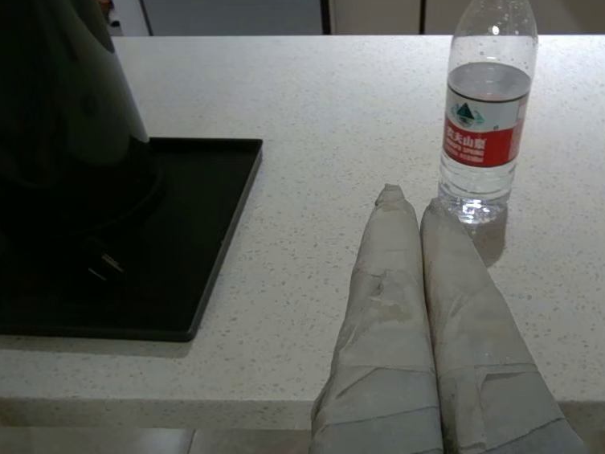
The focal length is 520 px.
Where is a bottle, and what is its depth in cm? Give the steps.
Location: (494, 44)
Opposite edges: (447, 88), (527, 98)
Apparent span = sqrt((527 - 447)^2 + (98 - 88)^2) = 81 px
Actual span: about 5.8 cm
Depth = focal length * actual span / apparent span = 520 * 5.8 / 81 = 37.2 cm
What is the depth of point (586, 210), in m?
0.455
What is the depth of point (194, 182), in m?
0.481
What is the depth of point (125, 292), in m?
0.389
